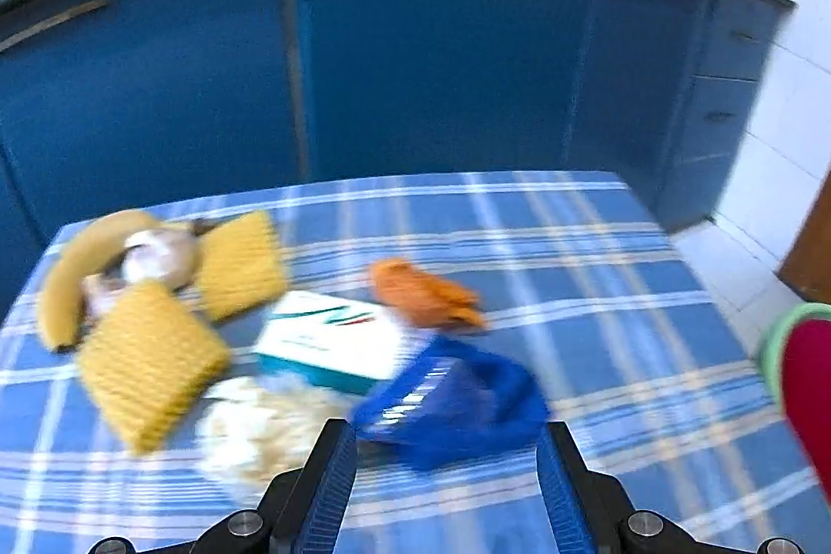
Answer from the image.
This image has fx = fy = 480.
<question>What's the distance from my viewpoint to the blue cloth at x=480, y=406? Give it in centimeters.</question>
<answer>20.9</answer>
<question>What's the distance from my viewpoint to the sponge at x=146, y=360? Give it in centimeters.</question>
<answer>21.7</answer>
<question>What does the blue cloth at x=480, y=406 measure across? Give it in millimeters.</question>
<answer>71</answer>
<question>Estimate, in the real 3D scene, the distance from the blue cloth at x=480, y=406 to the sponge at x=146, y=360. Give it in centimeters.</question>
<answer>17.8</answer>
